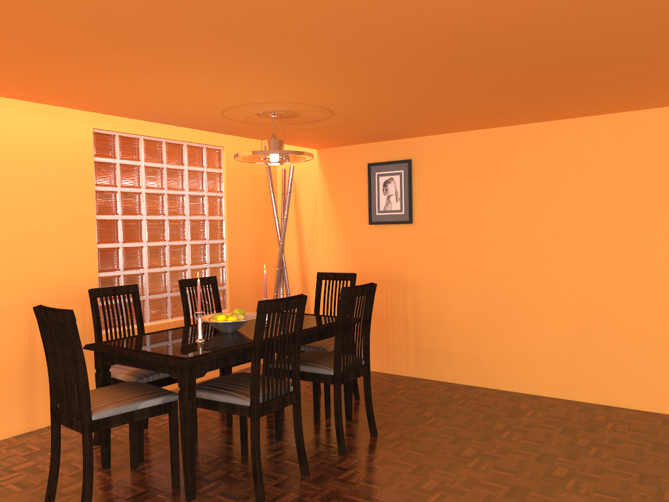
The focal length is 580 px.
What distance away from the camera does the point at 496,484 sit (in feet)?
7.94

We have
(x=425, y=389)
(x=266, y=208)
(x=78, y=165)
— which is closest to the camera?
(x=78, y=165)

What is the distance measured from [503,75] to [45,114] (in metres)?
2.47

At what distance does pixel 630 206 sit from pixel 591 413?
3.95ft

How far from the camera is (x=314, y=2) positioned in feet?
5.34

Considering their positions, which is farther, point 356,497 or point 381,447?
point 381,447

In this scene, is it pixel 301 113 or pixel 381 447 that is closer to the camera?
pixel 381 447

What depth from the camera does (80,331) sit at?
11.2 feet

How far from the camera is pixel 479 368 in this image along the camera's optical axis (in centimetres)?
389

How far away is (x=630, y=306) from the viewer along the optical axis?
3346mm

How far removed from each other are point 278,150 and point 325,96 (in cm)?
38

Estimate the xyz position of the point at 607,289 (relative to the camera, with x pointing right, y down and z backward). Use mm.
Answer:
(1606, 229, -3411)

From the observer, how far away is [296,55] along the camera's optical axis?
2116 mm

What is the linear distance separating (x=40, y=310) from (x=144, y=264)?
1.59m

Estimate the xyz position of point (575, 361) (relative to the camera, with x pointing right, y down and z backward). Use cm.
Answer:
(147, 67, -353)

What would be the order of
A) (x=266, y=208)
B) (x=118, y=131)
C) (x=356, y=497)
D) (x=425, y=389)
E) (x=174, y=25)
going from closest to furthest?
(x=174, y=25)
(x=356, y=497)
(x=118, y=131)
(x=425, y=389)
(x=266, y=208)

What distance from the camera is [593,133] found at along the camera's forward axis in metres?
3.42

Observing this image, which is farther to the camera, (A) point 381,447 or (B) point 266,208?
(B) point 266,208

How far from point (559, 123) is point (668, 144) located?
0.61 m

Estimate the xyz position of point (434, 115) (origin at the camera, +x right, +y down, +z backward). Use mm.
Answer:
(571, -772, -3301)

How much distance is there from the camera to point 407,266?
417 cm

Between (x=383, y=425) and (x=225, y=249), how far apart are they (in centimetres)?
190

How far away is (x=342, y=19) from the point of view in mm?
1769
